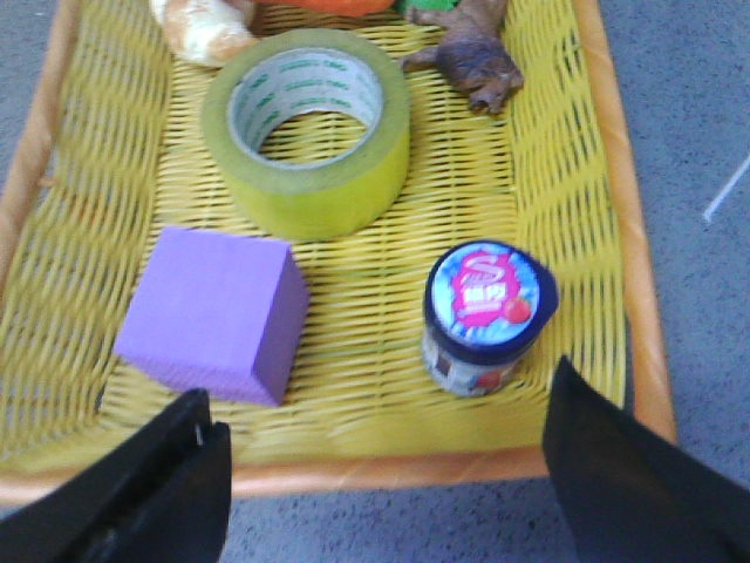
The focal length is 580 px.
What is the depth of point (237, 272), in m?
0.25
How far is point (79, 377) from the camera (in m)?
0.28
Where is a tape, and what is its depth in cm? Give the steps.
Position in the image: (300, 70)
Edge pixels: (305, 29), (305, 239)
Apparent size = 239 - 29 = 210 px
Actual size: about 12.2 cm
Distance from the camera = focal length * actual size / apparent size = 580 * 12.2 / 210 = 33.7 cm
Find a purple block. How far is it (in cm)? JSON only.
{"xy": [215, 321], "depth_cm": 23.9}
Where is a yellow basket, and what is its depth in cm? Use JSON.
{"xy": [537, 178], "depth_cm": 31.7}
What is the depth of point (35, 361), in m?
0.26
